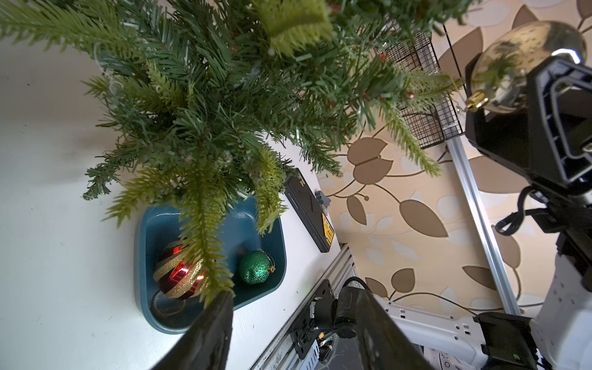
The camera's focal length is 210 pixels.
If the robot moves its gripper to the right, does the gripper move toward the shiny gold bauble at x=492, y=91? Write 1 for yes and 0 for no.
1
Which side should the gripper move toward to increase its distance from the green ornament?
right
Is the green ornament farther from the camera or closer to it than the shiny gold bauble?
farther
